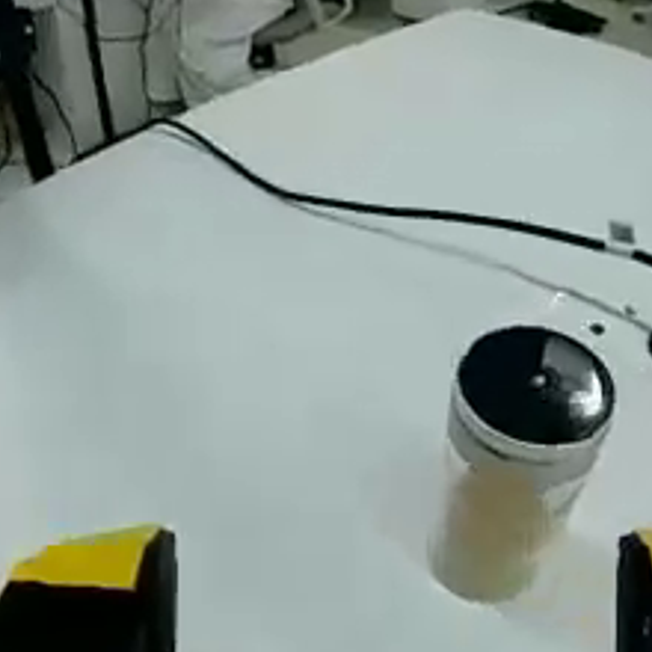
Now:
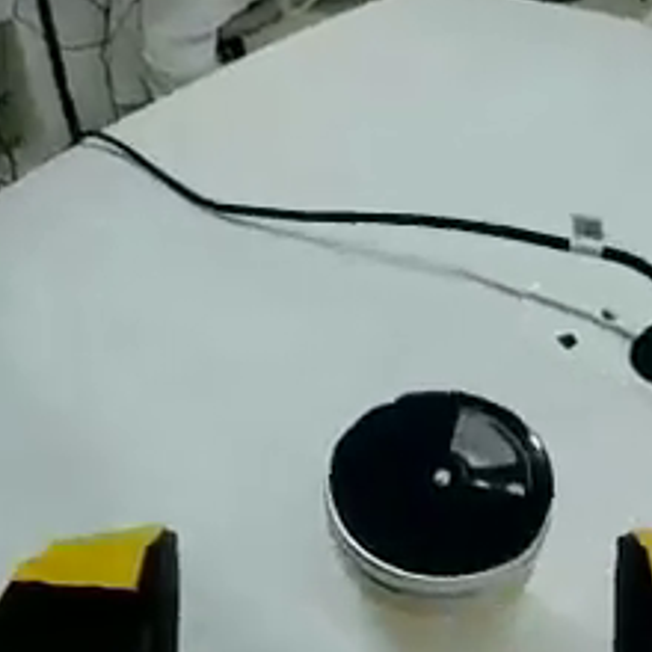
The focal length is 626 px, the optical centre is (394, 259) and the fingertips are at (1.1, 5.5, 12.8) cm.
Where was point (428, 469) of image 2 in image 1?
[524, 377]
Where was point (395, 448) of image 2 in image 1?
[489, 367]
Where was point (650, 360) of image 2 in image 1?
out of view
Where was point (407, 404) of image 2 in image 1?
[497, 336]
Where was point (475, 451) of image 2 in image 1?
[570, 361]
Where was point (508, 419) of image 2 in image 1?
[582, 349]
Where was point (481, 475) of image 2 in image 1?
[575, 377]
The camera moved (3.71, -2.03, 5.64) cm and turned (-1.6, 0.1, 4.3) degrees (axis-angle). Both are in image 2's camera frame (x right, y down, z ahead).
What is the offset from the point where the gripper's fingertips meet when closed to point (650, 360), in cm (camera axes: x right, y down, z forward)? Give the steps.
Same point in image 1: out of view, so can't triangulate
Estimated depth ≈ 30.4 cm
Right of the camera ≈ 13.4 cm
Down from the camera ≈ 5.2 cm
From the fingertips = (right, down, depth) − fingertips = (13.4, 5.2, 30.4) − (1.1, 5.5, 12.8) = (12.3, -0.3, 17.6) cm
Between the fingers? no
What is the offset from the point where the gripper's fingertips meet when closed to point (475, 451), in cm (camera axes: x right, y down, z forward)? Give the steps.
Same point in image 1: (570, 361)
Lens distortion: small
Corrected for the turn = (570, 361) rotated by (1.6, -0.1, -4.3) degrees = (575, 330)
Parallax in y = 330 − 451 = -121 px
Pixels from centre = 330 − 259 = 71 px
Depth = (focal length × move down − pixels from centre × move ahead) / parallax = (626 × (-2.03) − 71 × 5.64) / (-121) = (-1270.78 − 400.44) / (-121) = -1671.22 / (-121) = 13.8 cm
Right of the camera ≈ 1.9 cm
Down from the camera ≈ 4.4 cm
From the fingertips = (right, down, depth) − fingertips = (1.9, 4.4, 13.8) − (1.1, 5.5, 12.8) = (0.8, -1.1, 1.0) cm
Between the fingers? maybe
